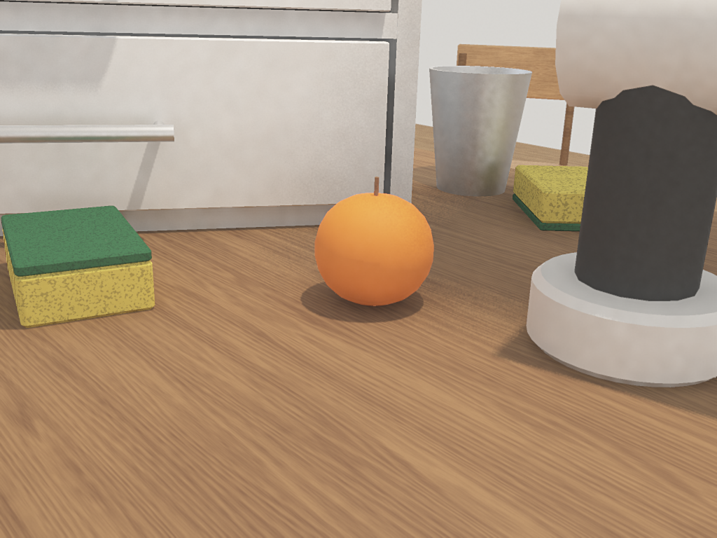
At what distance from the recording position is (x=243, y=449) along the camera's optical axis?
280 mm

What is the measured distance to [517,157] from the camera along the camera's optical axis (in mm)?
5228

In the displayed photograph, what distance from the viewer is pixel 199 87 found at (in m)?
0.508

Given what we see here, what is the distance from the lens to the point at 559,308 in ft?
1.138

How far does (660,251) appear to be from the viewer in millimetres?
333

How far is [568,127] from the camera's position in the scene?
255.7 centimetres

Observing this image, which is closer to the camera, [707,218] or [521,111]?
[707,218]

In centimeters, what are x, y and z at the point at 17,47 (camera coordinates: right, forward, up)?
(-21.7, 47.5, 14.1)

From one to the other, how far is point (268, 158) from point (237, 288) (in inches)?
5.22

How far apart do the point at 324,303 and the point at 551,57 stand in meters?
2.318

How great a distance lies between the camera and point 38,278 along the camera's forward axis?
37.1 cm

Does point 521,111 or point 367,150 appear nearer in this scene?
point 367,150

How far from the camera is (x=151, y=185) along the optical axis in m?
0.522

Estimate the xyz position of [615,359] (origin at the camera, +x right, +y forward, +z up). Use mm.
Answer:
(115, 333, -41)

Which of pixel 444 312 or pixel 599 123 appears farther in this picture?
pixel 444 312

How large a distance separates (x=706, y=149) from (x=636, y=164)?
29 mm

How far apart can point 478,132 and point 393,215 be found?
0.940 ft
